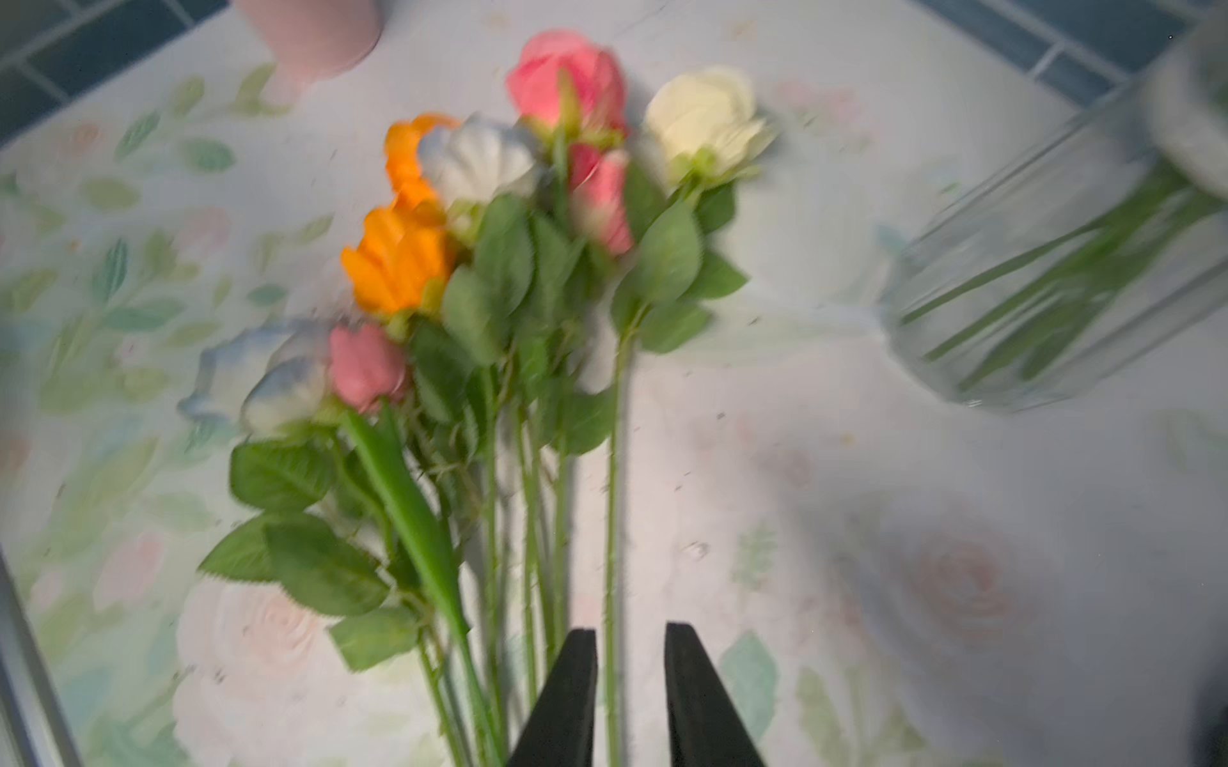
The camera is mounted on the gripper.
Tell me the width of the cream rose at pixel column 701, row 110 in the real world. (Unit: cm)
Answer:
6.2 cm
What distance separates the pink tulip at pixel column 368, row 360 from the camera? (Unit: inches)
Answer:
8.9 in
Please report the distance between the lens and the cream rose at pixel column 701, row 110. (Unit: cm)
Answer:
25.9 cm
